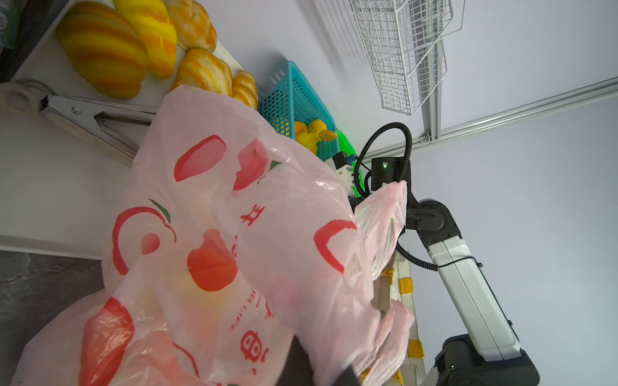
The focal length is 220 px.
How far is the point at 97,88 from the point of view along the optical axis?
0.23m

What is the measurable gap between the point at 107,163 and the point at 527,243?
3.237 feet

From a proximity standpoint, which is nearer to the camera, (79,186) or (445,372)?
(79,186)

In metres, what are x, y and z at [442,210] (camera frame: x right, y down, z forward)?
(0.207, 0.031, 0.346)

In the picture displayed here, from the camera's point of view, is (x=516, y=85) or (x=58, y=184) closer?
(x=58, y=184)

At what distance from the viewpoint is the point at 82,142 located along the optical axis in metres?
0.21

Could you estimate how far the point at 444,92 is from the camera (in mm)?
632

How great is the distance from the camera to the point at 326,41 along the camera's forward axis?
0.47 m

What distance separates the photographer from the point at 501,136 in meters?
0.75

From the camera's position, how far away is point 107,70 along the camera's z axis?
8.79 inches

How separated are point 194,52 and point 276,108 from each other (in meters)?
0.17

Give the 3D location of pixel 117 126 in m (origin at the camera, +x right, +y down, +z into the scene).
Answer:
(-0.214, -0.065, 0.237)

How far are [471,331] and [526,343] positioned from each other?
1.600 ft

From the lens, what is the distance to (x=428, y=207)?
0.35 meters

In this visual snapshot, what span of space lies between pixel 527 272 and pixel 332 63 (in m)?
0.79

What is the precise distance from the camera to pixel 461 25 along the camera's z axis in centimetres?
42.3

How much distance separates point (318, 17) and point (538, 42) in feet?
1.73

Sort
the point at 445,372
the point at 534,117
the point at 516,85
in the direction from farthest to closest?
the point at 534,117 → the point at 516,85 → the point at 445,372

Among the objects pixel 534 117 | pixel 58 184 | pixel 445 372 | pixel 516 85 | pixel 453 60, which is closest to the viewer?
pixel 58 184

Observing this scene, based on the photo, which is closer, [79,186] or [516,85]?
[79,186]

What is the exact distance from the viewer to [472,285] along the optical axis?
0.34m

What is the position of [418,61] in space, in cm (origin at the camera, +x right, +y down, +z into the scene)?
(24.9, -28.1, 50.8)

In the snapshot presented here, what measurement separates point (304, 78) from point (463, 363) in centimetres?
59.6
